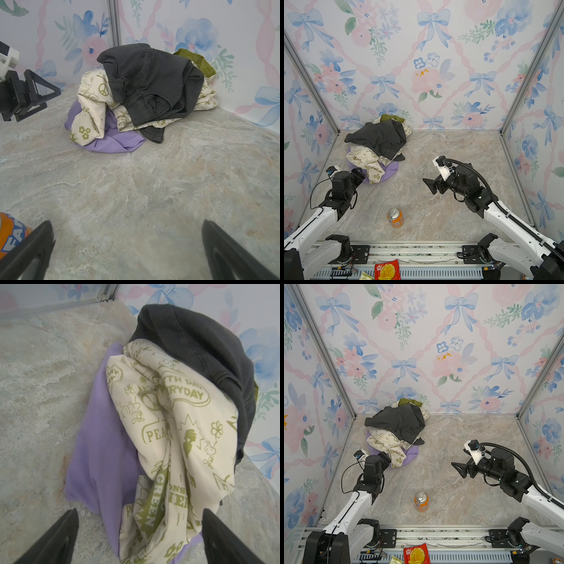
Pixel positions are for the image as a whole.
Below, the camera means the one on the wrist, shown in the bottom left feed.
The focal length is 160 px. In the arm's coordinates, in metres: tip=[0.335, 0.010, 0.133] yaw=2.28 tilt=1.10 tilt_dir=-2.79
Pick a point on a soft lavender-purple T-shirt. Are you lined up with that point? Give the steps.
Soft lavender-purple T-shirt: at (98, 441)
Going straight down, the gripper lands at: (78, 522)
Gap right in the image ≈ -0.005 m (measured parallel to the ground, though from here the point appears right of the landing spot)
Gap up in the image ≈ 0.074 m
Image right, in the arm's axes = (cos(yaw), sin(yaw)) = (cos(2.28), sin(2.28)) = (-0.651, 0.759)
Image up, in the arm's axes = (-sin(yaw), cos(yaw)) = (-0.759, -0.651)
Move = gap right · image right + gap up · image up = -0.005 · (-0.651, 0.759) + 0.074 · (-0.759, -0.651) = (-0.053, -0.052) m
Target = tip + move = (0.335, 0.010) + (-0.053, -0.052) = (0.282, -0.042) m
Length of the move = √((-0.053)² + (-0.052)²) = 0.074 m
Lined up (within 0.02 m)? 0.074 ≥ 0.02, so no
